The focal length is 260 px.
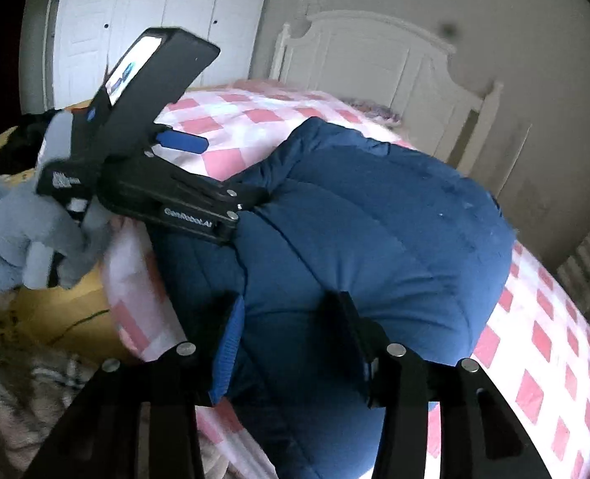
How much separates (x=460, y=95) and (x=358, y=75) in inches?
23.92

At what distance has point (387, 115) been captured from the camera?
1.030 meters

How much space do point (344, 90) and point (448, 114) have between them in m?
0.648

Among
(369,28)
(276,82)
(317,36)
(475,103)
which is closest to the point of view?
(475,103)

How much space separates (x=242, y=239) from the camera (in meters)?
0.135

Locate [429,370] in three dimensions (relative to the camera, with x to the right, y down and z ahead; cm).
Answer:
(4.7, 4.5, 7.2)

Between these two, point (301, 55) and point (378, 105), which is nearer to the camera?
point (378, 105)

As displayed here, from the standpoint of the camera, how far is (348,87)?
132.1 centimetres

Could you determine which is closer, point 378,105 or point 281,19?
point 378,105

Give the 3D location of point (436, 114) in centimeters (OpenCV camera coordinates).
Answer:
(71.3, -62.2, 103.5)

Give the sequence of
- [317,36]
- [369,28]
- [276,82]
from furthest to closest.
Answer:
[276,82] > [317,36] > [369,28]

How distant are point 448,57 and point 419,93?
275mm

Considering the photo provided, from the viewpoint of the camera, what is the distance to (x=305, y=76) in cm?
151.4

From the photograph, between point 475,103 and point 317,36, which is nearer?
point 475,103

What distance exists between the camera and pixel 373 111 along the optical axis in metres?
1.024

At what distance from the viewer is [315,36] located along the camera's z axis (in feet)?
4.319

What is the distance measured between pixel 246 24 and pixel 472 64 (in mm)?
1814

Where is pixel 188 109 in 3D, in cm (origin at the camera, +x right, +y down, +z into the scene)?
(-19.4, -24.1, 39.9)

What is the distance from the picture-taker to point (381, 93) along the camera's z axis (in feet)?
3.911

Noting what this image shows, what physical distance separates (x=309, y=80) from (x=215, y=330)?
1806 millimetres

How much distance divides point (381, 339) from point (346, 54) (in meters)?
1.647

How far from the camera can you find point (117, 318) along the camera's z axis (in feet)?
0.581

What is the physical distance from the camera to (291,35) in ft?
4.776
